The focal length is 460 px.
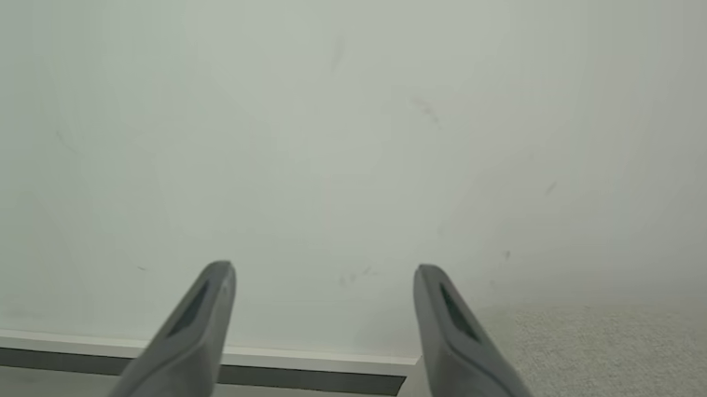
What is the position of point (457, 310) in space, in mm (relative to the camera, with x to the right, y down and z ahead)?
(21, 23, 92)

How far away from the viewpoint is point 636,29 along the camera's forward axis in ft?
1.598

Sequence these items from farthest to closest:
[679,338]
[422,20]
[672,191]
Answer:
1. [672,191]
2. [422,20]
3. [679,338]

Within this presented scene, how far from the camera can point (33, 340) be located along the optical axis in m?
0.623

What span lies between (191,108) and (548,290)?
0.501 meters

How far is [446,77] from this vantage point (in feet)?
1.655

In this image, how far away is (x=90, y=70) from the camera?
1.632 ft

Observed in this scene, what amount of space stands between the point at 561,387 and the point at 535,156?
1.075 feet

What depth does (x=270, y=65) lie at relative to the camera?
499mm

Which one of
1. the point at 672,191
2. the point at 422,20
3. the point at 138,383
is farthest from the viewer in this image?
the point at 672,191

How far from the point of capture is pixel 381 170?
542mm

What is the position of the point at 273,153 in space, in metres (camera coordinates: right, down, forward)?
(-0.094, -0.052, 0.534)

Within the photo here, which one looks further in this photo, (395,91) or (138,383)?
(395,91)

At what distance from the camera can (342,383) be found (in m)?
0.661

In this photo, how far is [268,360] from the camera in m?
0.635

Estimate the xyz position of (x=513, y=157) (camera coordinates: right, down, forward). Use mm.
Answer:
(182, -46, 537)

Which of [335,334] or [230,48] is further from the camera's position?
[335,334]

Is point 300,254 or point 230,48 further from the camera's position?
point 300,254

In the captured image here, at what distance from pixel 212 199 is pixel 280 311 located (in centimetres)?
18.3

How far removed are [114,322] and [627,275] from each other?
708 mm

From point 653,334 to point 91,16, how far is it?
0.578 m

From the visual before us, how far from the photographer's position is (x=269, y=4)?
47.7cm

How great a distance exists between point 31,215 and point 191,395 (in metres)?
0.616
